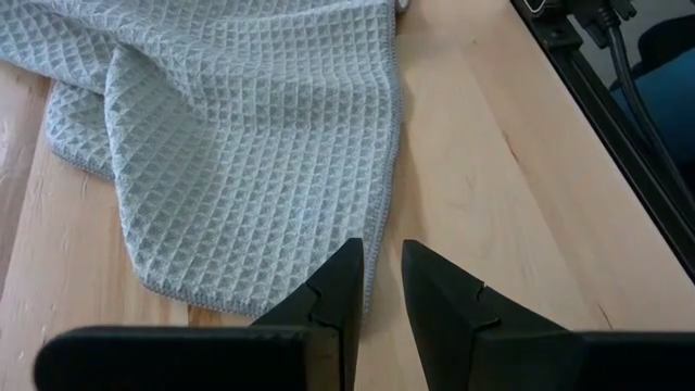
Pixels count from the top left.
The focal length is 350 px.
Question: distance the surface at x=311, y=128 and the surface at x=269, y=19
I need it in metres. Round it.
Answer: 0.08

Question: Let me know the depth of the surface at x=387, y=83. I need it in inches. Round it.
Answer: 8

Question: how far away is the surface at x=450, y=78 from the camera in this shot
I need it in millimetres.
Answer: 218

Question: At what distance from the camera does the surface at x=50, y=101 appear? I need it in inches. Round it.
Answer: 8

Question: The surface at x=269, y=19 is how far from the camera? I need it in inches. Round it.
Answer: 9

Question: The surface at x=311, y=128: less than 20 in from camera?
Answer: Yes.

